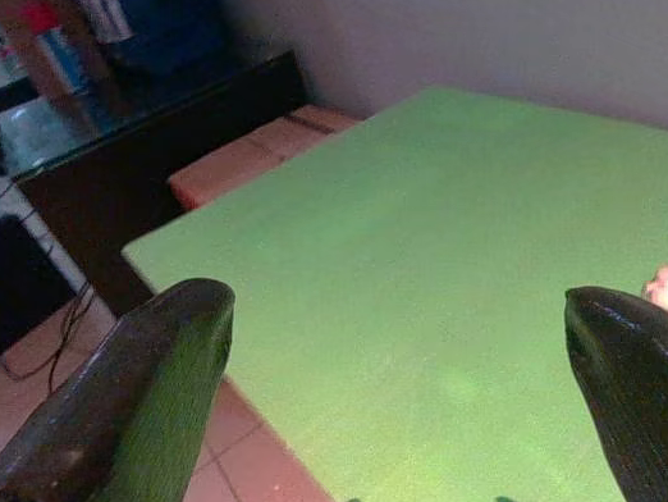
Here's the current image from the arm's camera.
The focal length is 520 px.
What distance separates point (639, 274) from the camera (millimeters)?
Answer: Its depth is about 332 mm.
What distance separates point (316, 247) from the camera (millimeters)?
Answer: The depth is 443 mm.
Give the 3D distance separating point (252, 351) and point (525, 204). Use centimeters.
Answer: About 25 cm, straight-line.
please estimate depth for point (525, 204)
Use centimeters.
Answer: Its depth is about 42 cm.
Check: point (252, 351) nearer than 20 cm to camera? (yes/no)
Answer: No.
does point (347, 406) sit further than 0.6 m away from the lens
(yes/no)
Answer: No.
